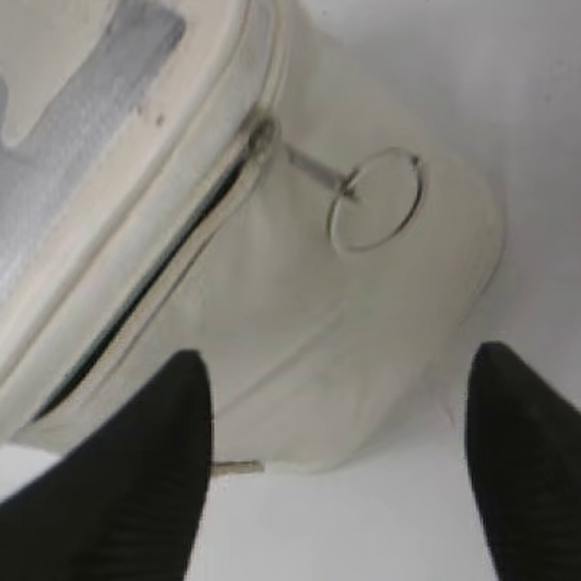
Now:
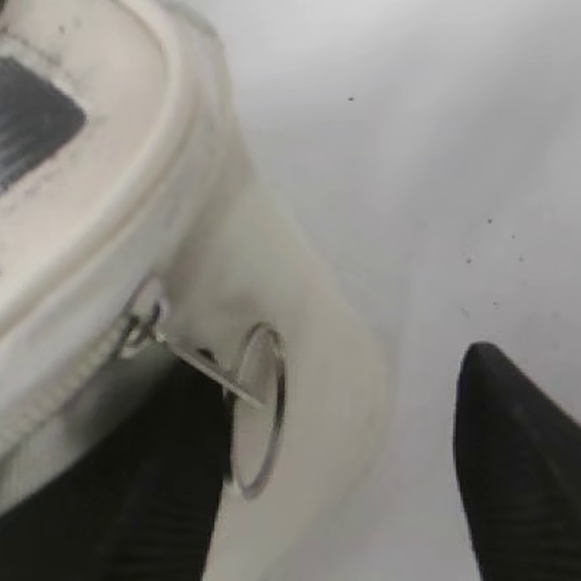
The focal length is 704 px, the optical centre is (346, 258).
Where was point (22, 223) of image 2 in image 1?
[167, 90]
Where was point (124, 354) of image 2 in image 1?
[242, 159]
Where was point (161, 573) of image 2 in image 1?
on the gripper
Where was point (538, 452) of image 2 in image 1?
on the gripper
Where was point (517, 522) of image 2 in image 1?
on the gripper
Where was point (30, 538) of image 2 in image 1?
on the gripper
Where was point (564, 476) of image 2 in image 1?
on the gripper
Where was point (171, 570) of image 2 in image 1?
on the gripper
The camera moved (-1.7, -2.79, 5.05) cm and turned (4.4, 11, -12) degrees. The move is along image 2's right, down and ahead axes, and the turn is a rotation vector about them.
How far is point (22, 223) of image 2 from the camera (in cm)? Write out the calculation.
In image 1: (167, 90)
Lens distortion: small
With the camera's turn undone = (167, 90) rotated by (-4.4, -11, 12) degrees = (56, 88)
Disparity in y = 88 - 223 = -135 px
Pixels from centre = 88 - 258 = -170 px
Depth = (focal length * move down - pixels from centre * move ahead) / disparity = (704 * (-2.79) - (-170) * 5.05) / (-135) = (-1964.16 - (-858.5)) / (-135) = -1105.66 / (-135) = 8.2 cm
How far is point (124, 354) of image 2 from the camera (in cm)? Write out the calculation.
In image 1: (242, 159)
Lens distortion: small
With the camera's turn undone = (242, 159) rotated by (-4.4, -11, 12) degrees = (119, 176)
Disparity in y = 176 - 354 = -178 px
Pixels from centre = 176 - 258 = -82 px
Depth = (focal length * move down - pixels from centre * move ahead) / disparity = (704 * (-2.79) - (-82) * 5.05) / (-178) = (-1964.16 - (-414.1)) / (-178) = -1550.06 / (-178) = 8.7 cm
